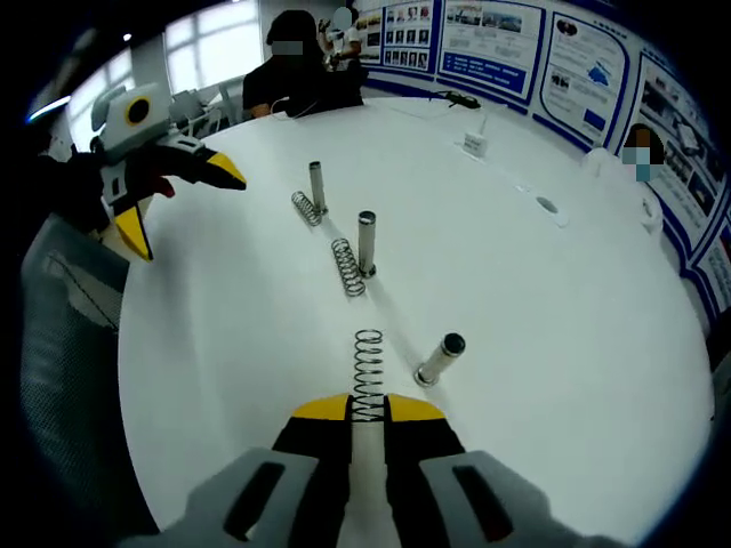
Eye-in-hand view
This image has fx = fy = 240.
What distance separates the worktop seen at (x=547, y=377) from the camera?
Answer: ~142 mm
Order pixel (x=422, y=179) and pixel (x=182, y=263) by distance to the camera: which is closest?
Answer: pixel (x=182, y=263)
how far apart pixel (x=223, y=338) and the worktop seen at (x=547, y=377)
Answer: ~257 mm
